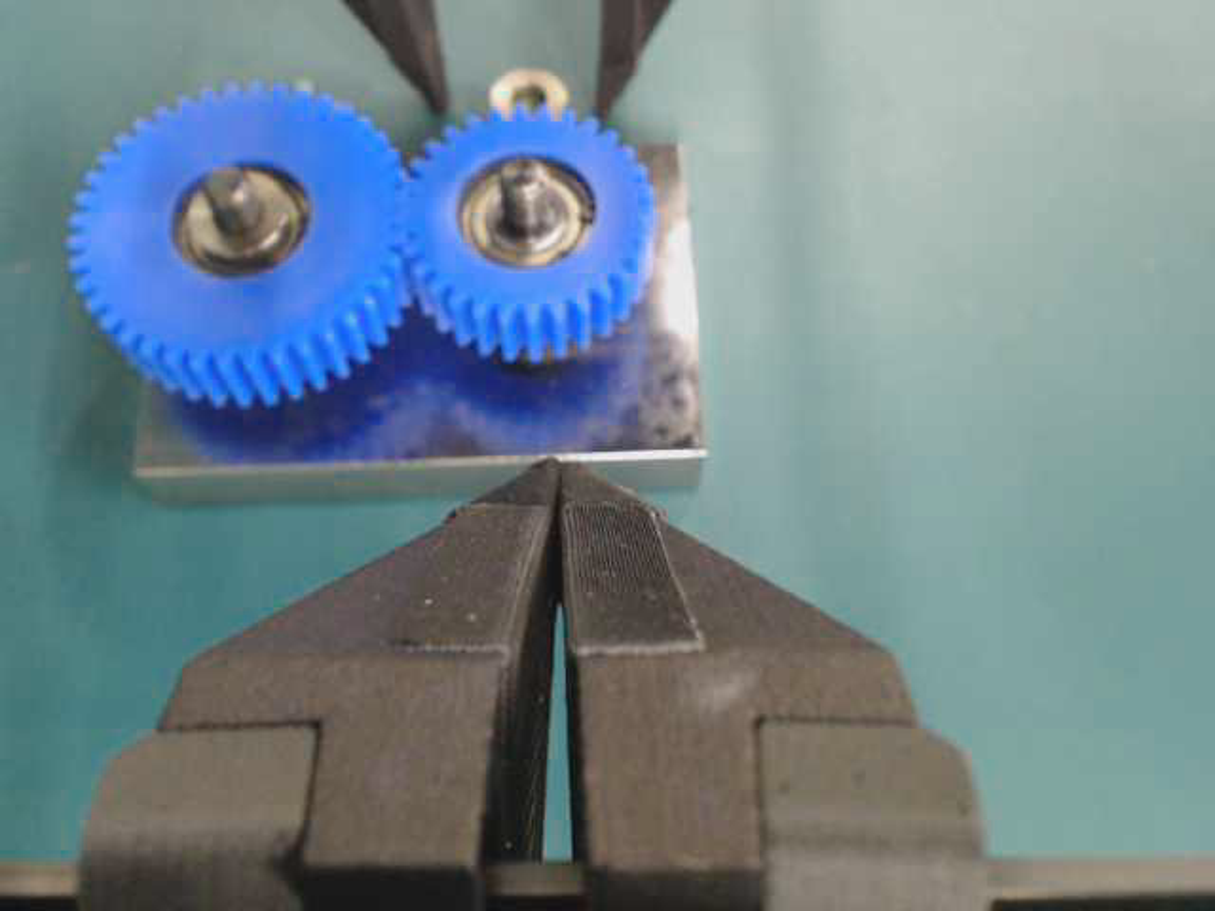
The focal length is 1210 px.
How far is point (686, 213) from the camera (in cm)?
34.8
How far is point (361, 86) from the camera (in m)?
0.39
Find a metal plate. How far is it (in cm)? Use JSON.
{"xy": [437, 418], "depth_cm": 32.3}
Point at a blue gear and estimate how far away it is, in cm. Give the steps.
Location: (242, 340)
Edges: (71, 253), (403, 238)
Size in pixels = √((403 − 71)² + (253 − 238)²) = 332 px
True size ≈ 8.0 cm
Depth = focal length × true size ÷ size in pixels = 1210 × 8.0 ÷ 332 = 29.2 cm
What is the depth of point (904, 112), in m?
0.39
